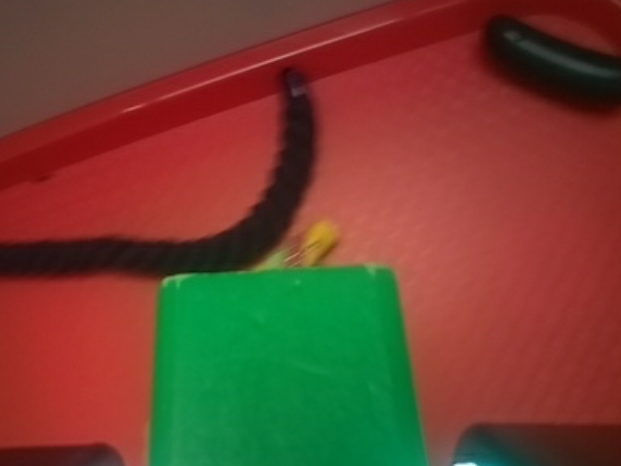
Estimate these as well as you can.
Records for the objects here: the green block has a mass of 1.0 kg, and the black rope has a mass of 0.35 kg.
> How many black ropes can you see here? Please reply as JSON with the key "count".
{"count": 1}
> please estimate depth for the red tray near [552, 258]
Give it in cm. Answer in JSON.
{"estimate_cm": 23.8}
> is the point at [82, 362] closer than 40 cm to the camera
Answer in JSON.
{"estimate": true}
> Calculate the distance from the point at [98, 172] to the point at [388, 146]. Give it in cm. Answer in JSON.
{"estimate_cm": 13.9}
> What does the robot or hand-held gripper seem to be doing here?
It seems to be picking up or moving a green block over a red surface with other objects on it.
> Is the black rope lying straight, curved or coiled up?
Curved, not coiled
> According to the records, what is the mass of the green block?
1.0 kg
